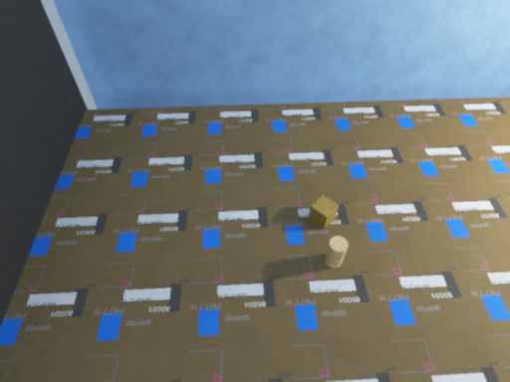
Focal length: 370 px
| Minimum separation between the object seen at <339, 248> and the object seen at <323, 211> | 5.7 centimeters |
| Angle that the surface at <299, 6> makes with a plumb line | 0 deg |
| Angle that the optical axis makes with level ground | 50 deg |
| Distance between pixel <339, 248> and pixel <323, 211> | 10.0 centimeters |
